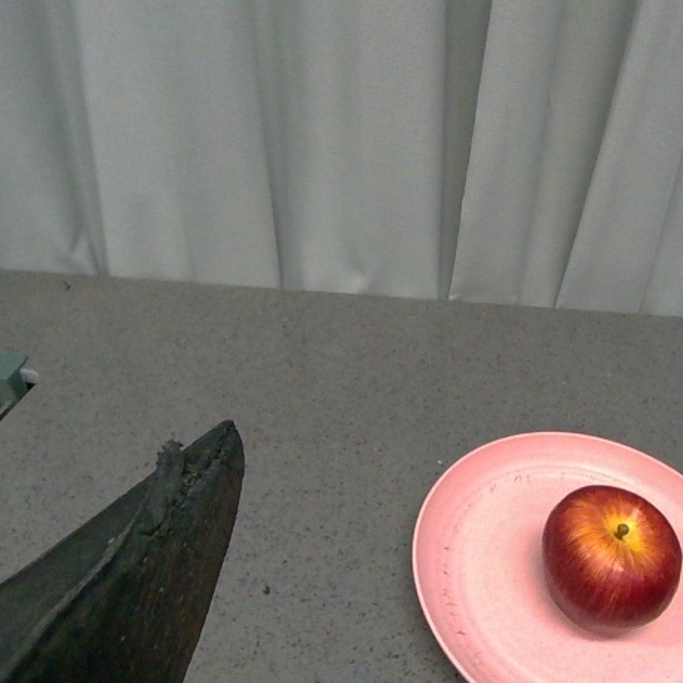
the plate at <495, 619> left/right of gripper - Right
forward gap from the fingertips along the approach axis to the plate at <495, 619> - 5.9 in
